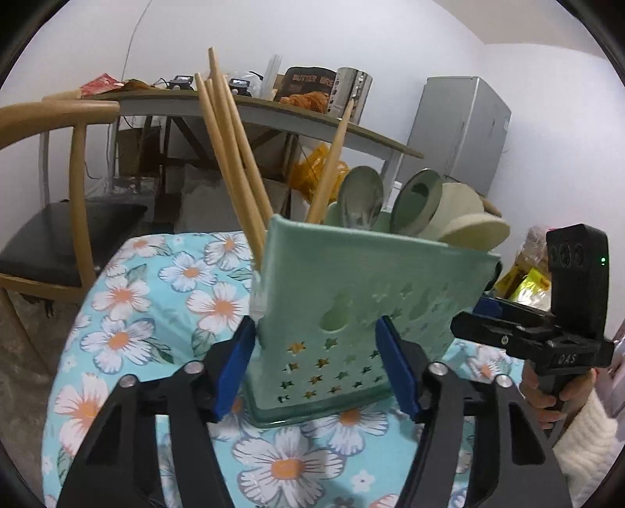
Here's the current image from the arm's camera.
Tell me which of the point at [255, 157] and the point at [125, 172] is more distant from the lens.
A. the point at [125, 172]
B. the point at [255, 157]
Answer: B. the point at [255, 157]
Estimate depth: the green utensil holder at [351, 324].
A. 0.18 metres
B. 0.12 metres
Answer: B. 0.12 metres
Give an estimate of the distance between the green utensil holder at [351, 324] and the point at [184, 93].
A. 0.94 metres
B. 0.53 metres
Answer: B. 0.53 metres
I'd like the distance from the camera to the point at [274, 203].
A. 1.14 metres
B. 3.07 metres
C. 1.87 metres
D. 0.70 metres
Answer: A. 1.14 metres
